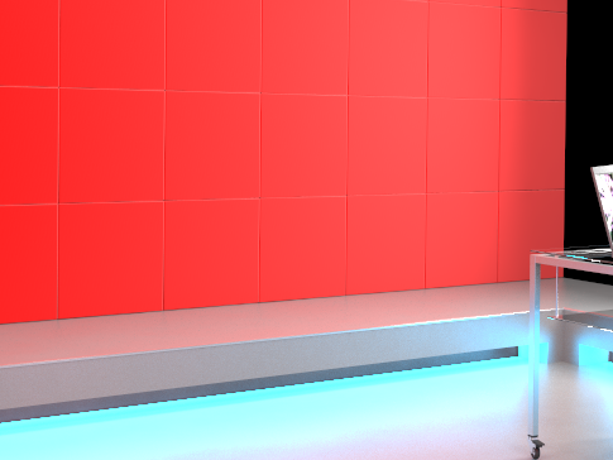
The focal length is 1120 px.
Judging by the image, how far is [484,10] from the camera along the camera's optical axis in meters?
5.98

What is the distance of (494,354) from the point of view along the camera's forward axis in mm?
5404

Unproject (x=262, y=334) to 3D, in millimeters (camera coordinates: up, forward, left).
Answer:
(-420, 4582, 180)

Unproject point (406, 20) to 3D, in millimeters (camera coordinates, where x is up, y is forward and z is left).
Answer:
(1074, 5709, -513)

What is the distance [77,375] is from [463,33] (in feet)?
9.63

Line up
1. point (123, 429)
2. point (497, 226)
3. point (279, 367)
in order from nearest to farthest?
point (123, 429) → point (279, 367) → point (497, 226)

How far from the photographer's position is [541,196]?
248 inches

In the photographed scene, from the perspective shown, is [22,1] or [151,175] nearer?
[22,1]

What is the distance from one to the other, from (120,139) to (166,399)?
3.89 ft

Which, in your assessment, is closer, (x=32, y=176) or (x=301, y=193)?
(x=32, y=176)

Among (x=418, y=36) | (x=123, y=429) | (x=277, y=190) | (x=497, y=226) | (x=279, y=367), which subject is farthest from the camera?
(x=497, y=226)

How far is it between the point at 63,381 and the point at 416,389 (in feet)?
4.95

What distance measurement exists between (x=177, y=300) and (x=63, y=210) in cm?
69

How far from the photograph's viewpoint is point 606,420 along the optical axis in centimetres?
432

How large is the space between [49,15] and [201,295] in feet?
4.75

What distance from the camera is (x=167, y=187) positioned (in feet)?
16.6

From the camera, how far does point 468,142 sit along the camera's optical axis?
5.99 metres

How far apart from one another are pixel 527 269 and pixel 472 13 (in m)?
1.46

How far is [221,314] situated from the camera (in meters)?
5.05

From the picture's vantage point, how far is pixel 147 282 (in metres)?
5.06

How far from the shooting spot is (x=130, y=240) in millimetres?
4994

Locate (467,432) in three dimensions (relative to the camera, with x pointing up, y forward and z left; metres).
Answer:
(-0.72, 4.11, -0.57)
